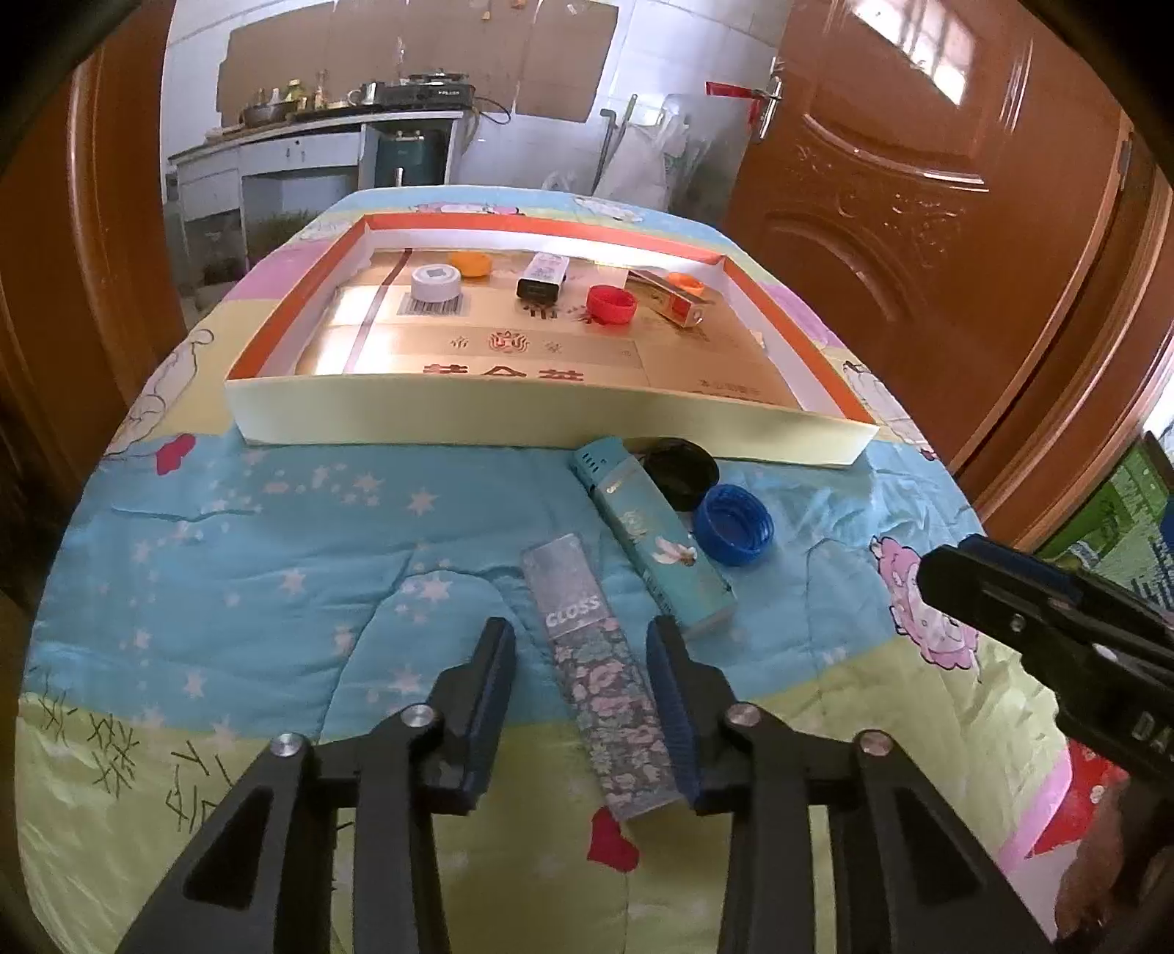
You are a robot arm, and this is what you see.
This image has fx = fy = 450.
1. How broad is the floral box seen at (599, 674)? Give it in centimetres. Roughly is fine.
2
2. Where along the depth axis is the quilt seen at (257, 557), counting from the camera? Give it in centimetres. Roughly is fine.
12
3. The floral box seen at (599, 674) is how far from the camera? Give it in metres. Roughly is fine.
0.12
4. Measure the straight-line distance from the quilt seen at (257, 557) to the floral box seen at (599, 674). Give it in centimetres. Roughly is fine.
12
